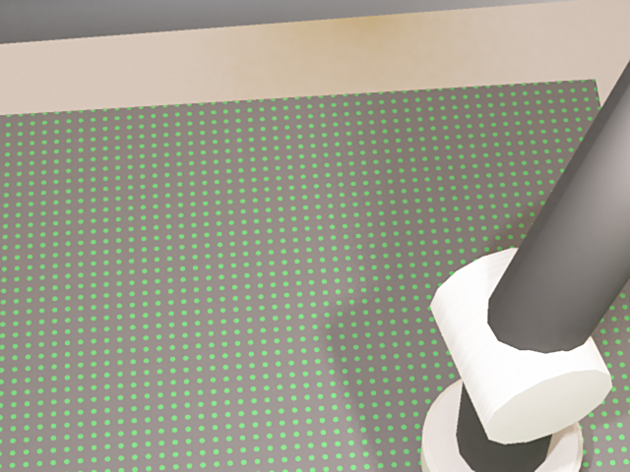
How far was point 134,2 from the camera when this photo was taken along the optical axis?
2.830 ft

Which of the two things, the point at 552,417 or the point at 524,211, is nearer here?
the point at 552,417

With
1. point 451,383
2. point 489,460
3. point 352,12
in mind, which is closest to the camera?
point 352,12

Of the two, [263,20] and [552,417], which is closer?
[263,20]

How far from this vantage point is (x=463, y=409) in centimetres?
120.3

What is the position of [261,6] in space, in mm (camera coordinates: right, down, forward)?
(-26, -111, 862)

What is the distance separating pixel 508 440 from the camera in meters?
1.138

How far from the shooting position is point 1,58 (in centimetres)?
246.9

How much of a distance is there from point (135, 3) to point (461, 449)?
1.630ft

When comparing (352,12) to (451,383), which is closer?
(352,12)

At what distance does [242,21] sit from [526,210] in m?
0.568

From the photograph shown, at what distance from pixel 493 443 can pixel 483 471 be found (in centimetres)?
4.8

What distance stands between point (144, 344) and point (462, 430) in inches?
10.32

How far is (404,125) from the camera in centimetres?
144.4

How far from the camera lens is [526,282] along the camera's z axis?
106.1 centimetres

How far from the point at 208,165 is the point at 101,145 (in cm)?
8.8

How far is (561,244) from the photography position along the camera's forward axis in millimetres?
1022

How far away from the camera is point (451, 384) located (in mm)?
1283

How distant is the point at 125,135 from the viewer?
144.1 centimetres

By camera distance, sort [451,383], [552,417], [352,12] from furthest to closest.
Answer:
[451,383] → [552,417] → [352,12]

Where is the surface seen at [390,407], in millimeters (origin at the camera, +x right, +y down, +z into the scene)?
(55, 126, 1309)

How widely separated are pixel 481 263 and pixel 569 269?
0.346 feet

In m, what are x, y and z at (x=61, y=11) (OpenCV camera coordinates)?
(-0.123, -0.109, 0.868)
